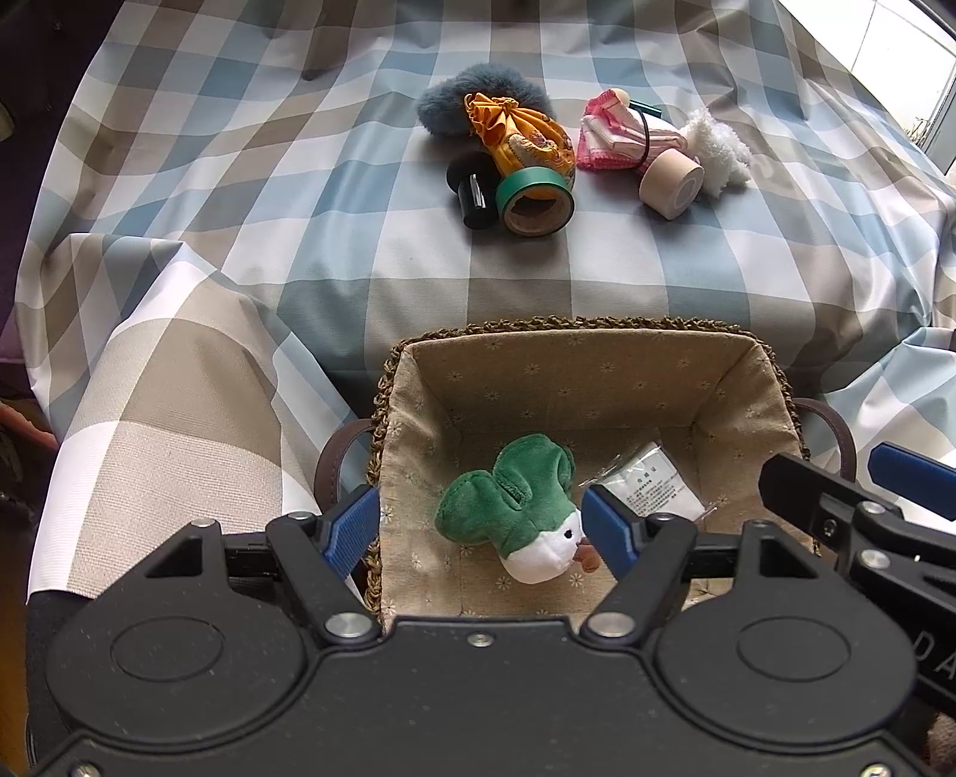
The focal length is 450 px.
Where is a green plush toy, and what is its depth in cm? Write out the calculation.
Position in the image: (519, 508)
Opposite edges: (495, 549), (558, 444)
Size in pixels = sqrt((558 - 495)**2 + (549 - 444)**2) = 122 px
Physical size ~ 6.9 cm
Distance = focal length * physical size / size in pixels = 450 * 6.9 / 122 = 25.5 cm
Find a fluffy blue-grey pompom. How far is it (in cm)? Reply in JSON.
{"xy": [440, 109], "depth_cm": 28.8}
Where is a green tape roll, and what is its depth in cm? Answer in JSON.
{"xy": [536, 203], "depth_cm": 26.9}
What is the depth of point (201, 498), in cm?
11.2
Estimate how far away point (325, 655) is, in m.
0.051
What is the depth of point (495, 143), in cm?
25.4
